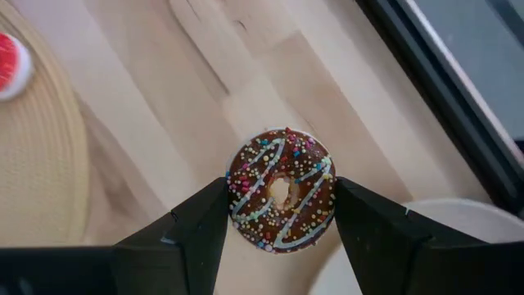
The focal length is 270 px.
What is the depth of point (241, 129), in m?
0.203
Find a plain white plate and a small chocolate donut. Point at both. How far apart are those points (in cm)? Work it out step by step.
Plain white plate: at (473, 217), depth ≈ 18.1 cm
Small chocolate donut: at (282, 225), depth ≈ 9.7 cm
Offset across the image ≈ 13.9 cm
Depth offset = 18.1 − 9.7 = 8.4 cm
Straight-line distance = √(offset across the image² + depth offset²) = √(13.9² + 8.4²) = 16.2 cm
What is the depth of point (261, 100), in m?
0.206
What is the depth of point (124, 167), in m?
0.197
